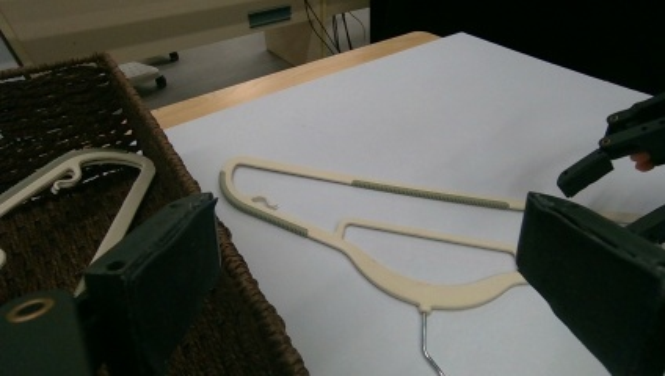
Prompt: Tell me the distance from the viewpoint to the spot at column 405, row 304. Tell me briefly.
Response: 0.247 m, roughly.

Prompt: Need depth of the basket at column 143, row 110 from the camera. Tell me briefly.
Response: About 0.207 m from the camera.

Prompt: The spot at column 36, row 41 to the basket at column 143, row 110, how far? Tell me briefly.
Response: It comes to 1.274 m.

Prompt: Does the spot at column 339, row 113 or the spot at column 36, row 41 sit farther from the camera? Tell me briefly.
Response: It would be the spot at column 36, row 41.

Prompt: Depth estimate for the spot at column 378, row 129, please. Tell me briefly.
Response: Its depth is about 0.416 m.

